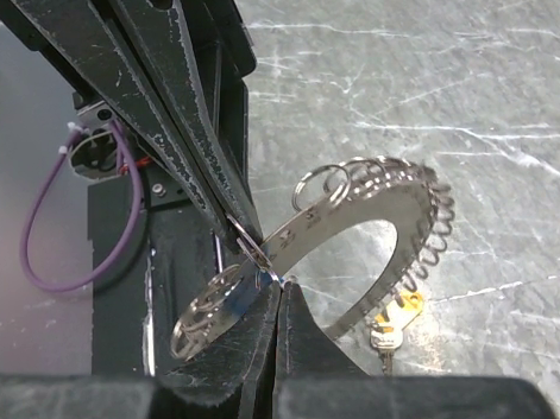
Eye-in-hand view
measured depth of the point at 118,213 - 471 mm.
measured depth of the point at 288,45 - 553 mm.
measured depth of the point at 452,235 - 402 mm.
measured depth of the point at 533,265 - 376 mm.
